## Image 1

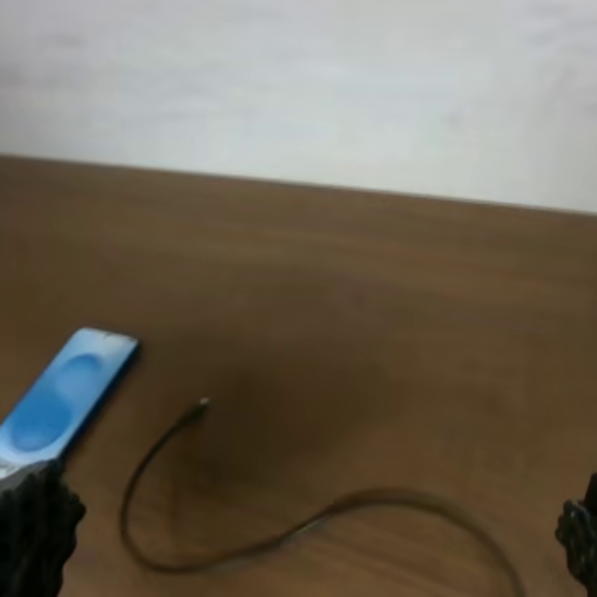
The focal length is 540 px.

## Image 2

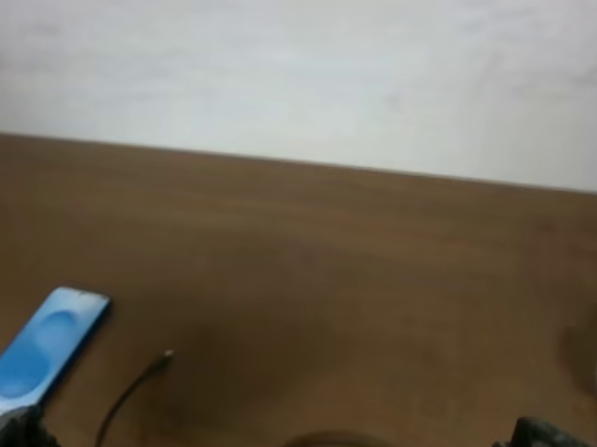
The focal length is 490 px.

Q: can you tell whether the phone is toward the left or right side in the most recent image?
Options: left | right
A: left
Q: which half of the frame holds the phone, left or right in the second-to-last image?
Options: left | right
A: left
